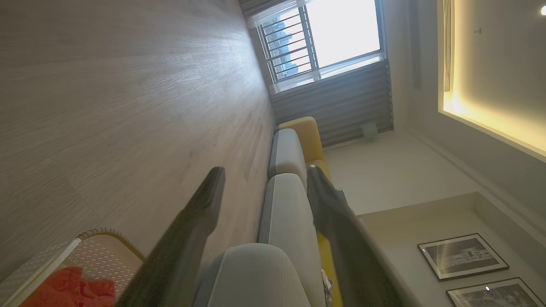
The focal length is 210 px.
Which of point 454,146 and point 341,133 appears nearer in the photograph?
point 454,146

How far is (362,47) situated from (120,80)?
12.100 ft

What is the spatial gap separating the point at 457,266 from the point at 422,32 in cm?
289.2

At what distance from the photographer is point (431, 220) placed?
2401mm

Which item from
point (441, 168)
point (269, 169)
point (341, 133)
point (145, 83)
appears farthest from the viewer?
point (341, 133)

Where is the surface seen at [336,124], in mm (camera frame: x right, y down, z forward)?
(1231, -438, 3934)

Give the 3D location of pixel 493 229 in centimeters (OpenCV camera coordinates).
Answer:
(233.6, 85.2, 207.1)

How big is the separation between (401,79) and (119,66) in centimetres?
391.2

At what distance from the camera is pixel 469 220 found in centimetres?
223.7

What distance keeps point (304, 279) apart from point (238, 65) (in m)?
1.941

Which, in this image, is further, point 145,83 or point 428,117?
point 428,117

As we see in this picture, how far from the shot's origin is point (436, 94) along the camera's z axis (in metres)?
2.867

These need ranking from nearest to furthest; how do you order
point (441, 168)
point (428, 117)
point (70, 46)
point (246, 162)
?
point (70, 46)
point (246, 162)
point (441, 168)
point (428, 117)

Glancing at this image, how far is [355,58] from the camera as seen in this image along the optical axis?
3.487 m

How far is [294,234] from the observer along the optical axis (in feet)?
4.299

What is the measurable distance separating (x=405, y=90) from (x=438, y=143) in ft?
3.363

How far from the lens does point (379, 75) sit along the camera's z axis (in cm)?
348.6

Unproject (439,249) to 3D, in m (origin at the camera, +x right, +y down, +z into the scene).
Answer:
(1.736, 1.040, 2.081)

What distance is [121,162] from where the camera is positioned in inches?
23.04

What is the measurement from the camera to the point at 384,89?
3.580m

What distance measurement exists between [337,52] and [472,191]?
2670 millimetres

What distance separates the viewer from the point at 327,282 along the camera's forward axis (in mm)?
1369

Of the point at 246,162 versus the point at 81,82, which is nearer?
the point at 81,82
